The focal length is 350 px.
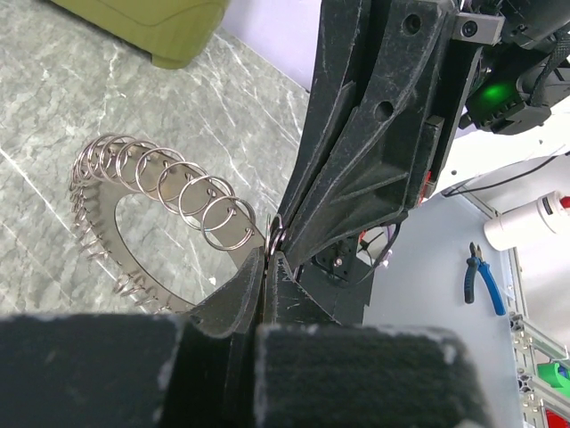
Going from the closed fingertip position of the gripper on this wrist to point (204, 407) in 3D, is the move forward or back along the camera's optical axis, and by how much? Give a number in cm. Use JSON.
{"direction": "back", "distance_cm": 10.1}

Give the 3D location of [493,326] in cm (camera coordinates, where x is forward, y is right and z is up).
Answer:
(67.6, 41.1, -21.6)

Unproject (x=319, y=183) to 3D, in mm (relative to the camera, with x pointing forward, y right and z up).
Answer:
(151, 15, 14)

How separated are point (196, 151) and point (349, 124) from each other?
0.356 metres

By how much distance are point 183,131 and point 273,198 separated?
15.5cm

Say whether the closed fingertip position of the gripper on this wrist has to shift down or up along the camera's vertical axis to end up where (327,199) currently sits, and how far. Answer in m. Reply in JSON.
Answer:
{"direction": "up", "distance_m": 0.025}

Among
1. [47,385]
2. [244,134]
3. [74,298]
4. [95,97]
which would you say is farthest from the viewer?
[244,134]

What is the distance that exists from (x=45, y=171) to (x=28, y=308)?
0.461ft

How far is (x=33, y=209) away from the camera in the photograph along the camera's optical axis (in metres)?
0.337

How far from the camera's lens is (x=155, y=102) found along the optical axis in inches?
18.43

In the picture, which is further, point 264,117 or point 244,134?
point 264,117

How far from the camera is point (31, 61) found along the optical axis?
0.398 meters

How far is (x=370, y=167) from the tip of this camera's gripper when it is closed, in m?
0.066

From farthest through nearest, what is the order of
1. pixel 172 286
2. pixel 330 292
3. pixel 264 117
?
pixel 264 117 → pixel 330 292 → pixel 172 286

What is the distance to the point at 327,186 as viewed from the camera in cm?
15.0

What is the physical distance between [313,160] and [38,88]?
39.2cm

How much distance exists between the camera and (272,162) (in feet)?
1.766

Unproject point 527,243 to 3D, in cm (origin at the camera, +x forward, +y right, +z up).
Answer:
(77.3, 54.6, -6.2)

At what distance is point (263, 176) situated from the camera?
517 mm

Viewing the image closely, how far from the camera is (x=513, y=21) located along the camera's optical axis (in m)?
0.179

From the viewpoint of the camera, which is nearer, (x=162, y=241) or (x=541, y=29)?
(x=541, y=29)

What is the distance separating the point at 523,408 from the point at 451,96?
2.298ft

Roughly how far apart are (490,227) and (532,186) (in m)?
0.176

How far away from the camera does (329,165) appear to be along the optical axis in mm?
151

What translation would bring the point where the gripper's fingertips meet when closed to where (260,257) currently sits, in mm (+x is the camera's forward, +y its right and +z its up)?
(-18, -3, 2)

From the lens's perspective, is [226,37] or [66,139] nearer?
[66,139]

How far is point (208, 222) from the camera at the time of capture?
167 mm
